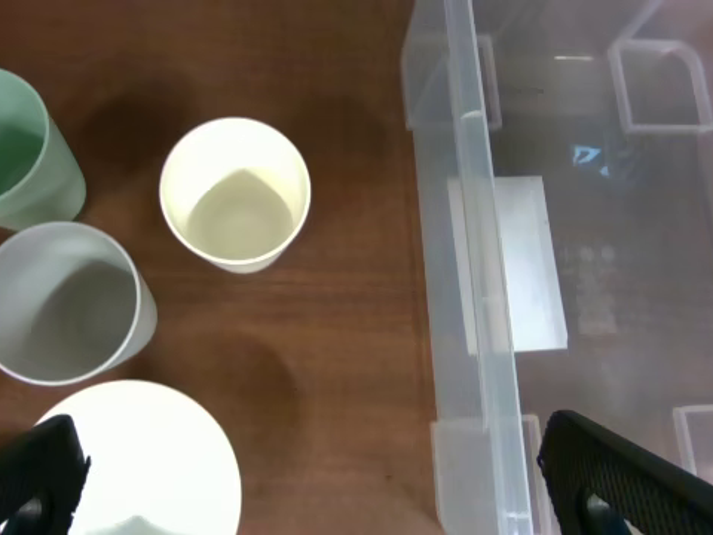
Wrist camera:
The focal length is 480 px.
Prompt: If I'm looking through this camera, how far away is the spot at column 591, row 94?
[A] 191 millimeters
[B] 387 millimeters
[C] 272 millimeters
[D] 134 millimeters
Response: [B]

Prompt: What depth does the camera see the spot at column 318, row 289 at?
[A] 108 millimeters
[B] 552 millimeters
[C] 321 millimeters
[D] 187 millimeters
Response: [C]

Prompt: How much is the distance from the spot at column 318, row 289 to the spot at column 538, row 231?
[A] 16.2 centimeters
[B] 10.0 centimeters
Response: [A]

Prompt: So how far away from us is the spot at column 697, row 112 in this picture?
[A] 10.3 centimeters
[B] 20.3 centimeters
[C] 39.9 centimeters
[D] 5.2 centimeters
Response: [C]

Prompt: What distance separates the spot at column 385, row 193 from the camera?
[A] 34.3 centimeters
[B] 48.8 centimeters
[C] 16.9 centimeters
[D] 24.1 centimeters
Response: [A]

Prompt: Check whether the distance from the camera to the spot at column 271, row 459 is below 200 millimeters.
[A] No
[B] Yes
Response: [A]

